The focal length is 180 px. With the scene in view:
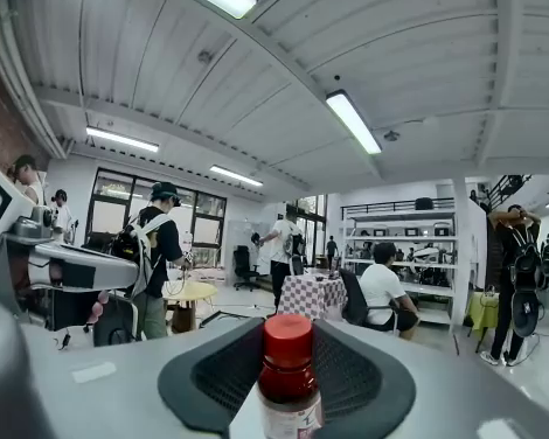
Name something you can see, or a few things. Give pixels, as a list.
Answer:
- small bottle (290,394)

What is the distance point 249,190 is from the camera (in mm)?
5407

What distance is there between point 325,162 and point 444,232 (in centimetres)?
247.3

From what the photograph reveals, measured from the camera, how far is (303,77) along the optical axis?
56.07 inches

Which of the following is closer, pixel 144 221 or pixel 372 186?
pixel 144 221

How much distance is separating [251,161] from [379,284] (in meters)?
3.03

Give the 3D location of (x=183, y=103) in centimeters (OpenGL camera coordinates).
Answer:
(-122.1, 156.1, -205.2)

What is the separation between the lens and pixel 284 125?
7.976ft

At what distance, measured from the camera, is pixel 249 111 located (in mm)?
2207

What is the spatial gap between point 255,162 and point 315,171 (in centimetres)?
131.7

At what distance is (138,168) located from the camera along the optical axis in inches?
144.63

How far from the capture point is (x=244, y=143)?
298.7cm

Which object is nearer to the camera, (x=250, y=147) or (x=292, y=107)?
(x=292, y=107)

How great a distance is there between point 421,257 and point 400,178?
1687 mm

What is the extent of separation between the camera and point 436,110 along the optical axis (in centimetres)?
146.7

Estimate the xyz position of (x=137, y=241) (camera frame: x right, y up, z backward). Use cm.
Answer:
(-81.8, -11.2, -91.5)

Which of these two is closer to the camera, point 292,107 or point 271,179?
point 292,107

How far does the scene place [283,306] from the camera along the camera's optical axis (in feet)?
7.24
